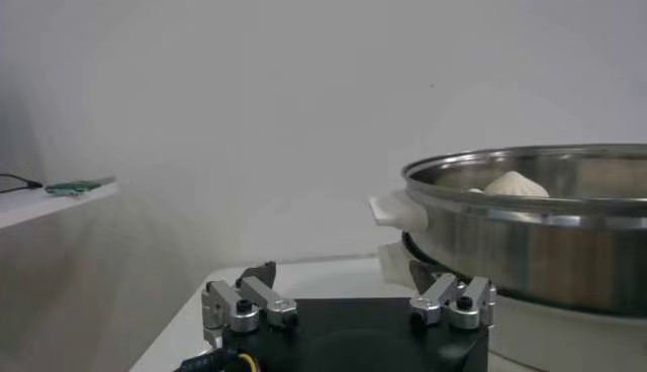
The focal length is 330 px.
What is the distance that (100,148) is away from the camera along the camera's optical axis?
2.186 ft

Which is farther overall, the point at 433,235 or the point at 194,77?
the point at 194,77

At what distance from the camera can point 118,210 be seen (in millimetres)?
695

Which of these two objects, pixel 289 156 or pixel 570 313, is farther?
pixel 289 156

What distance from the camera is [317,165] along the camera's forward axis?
65.0 centimetres

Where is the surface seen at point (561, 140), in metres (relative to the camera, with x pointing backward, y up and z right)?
(-0.615, 0.092, 0.440)

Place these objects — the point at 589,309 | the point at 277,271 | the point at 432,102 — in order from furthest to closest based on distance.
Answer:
1. the point at 277,271
2. the point at 432,102
3. the point at 589,309

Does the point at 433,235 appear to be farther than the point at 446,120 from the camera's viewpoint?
No

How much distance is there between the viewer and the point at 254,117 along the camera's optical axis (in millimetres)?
636

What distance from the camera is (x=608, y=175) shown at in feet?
1.271

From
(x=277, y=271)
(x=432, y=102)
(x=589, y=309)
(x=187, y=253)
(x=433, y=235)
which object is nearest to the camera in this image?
(x=589, y=309)

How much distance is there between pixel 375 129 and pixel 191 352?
46.8 centimetres

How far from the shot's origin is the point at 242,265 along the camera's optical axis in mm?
709

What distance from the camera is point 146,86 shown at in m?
0.634

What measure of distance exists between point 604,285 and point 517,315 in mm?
57

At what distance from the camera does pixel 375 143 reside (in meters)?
0.634

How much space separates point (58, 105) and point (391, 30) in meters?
0.661

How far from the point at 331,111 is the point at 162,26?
1.141 feet

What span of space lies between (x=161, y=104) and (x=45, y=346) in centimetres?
65.1

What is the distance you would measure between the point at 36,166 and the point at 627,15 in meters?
1.150

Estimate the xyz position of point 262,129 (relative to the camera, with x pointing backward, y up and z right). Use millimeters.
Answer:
(-641, 114, -124)

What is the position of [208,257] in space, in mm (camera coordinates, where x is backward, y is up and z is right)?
(-708, -145, -252)

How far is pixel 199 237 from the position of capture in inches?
27.51
